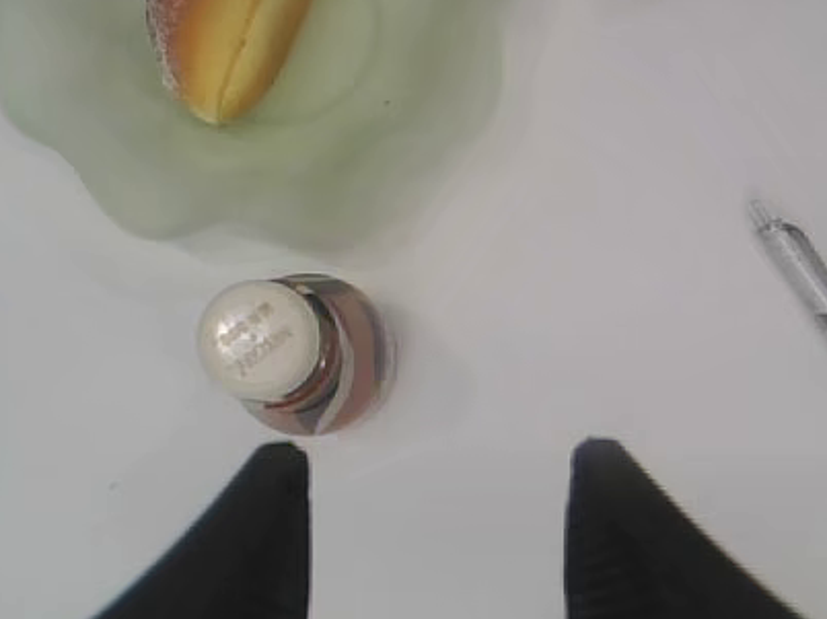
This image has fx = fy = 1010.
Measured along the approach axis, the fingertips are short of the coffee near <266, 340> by 5.5 inches.
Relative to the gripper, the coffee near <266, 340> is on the left.
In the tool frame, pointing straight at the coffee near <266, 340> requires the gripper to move down.
